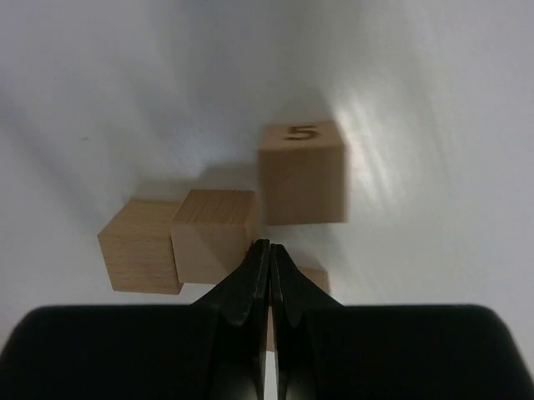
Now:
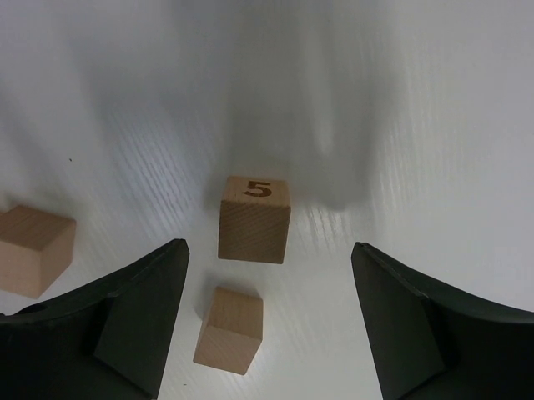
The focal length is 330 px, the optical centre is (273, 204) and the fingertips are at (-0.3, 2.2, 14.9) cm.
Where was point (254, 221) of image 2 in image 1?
[301, 170]
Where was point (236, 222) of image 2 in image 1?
[280, 174]
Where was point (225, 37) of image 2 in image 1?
out of view
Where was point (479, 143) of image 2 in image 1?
out of view
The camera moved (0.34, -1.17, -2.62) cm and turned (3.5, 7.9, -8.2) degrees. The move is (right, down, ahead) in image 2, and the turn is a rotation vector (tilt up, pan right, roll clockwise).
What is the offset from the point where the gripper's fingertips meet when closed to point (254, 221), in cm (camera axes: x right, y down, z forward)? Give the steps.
Same point in image 1: (301, 170)
Lens distortion: small
Corrected for the turn = (301, 170) rotated by (-3.5, -7.9, 8.2) degrees = (259, 191)
Shift in y = 191 - 221 = -30 px
Pixels from centre = 191 - 204 = -13 px
Depth = (focal length * move down - pixels from centre * move ahead) / shift = (330 * (-1.17) - (-13) * (-2.62)) / (-30) = (-386.1 - 34.06) / (-30) = -420.16 / (-30) = 14.0 cm
Right of the camera = (x - centre x) * depth / focal length = (254 - 273) * 14.0 / 330 = -0.8 cm
Down from the camera = (y - centre y) * depth / focal length = (221 - 204) * 14.0 / 330 = 0.7 cm
From the fingertips = (right, down, depth) - fingertips = (-0.8, 0.7, 14.0) - (-0.3, 2.2, 14.9) = (-0.5, -1.5, -0.9) cm
Between the fingers? maybe
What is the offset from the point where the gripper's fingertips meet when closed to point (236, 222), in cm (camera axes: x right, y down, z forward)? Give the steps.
Same point in image 1: (280, 174)
Lens distortion: small
Corrected for the turn = (280, 174) rotated by (-3.5, -7.9, 8.2) degrees = (237, 192)
Shift in y = 192 - 222 = -30 px
Pixels from centre = 192 - 204 = -12 px
Depth = (focal length * move down - pixels from centre * move ahead) / shift = (330 * (-1.17) - (-12) * (-2.62)) / (-30) = (-386.1 - 31.44) / (-30) = -417.54 / (-30) = 13.9 cm
Right of the camera = (x - centre x) * depth / focal length = (236 - 273) * 13.9 / 330 = -1.6 cm
Down from the camera = (y - centre y) * depth / focal length = (222 - 204) * 13.9 / 330 = 0.8 cm
From the fingertips = (right, down, depth) - fingertips = (-1.6, 0.8, 13.9) - (-0.3, 2.2, 14.9) = (-1.3, -1.4, -1.0) cm
Between the fingers? maybe
